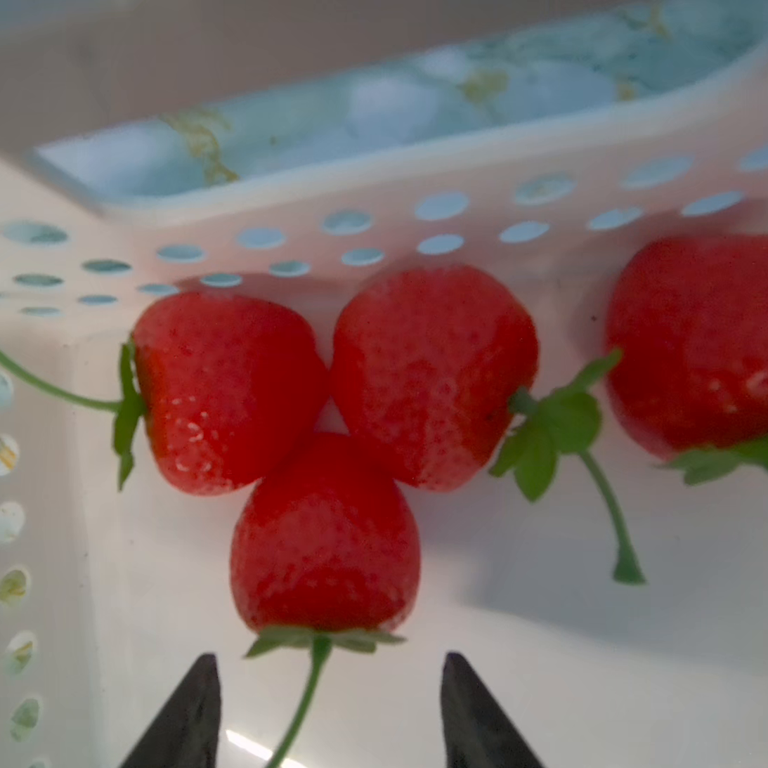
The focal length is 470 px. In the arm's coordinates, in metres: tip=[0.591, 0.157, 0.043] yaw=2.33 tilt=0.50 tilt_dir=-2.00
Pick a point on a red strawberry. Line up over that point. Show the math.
Red strawberry: at (400, 353)
Spot straight below the gripper: (340, 619)
Gap right in the image ≈ 0.015 m
Gap up in the image ≈ 0.063 m
Image right, in the arm's axes = (cos(yaw), sin(yaw)) = (cos(2.33), sin(2.33)) = (-0.688, 0.725)
Image up, in the arm's axes = (-sin(yaw), cos(yaw)) = (-0.725, -0.688)
Move = gap right * image right + gap up * image up = 0.015 * (-0.688, 0.725) + 0.063 * (-0.725, -0.688) = (-0.056, -0.032) m
New position = tip + move = (0.591, 0.157) + (-0.056, -0.032) = (0.535, 0.125) m
Distance to move = sqrt((-0.056)^2 + (-0.032)^2) = 0.064 m
Lined up already (within 0.02 m)? 0.064 >= 0.02, so no
